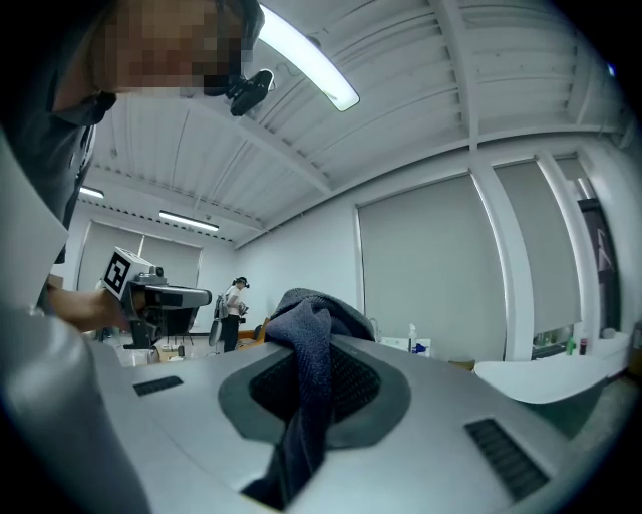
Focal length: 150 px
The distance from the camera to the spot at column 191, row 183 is 198 cm.
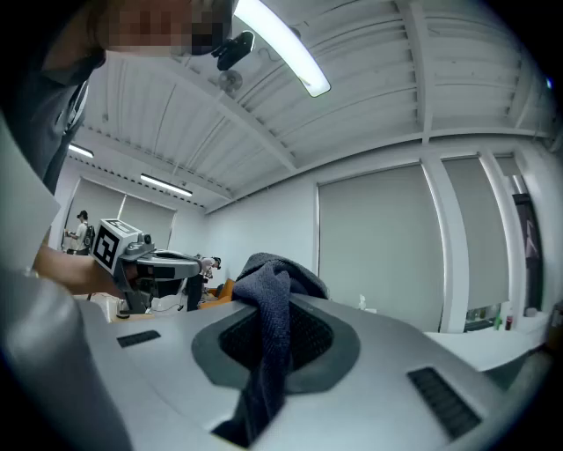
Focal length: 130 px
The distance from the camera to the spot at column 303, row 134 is 163 cm.
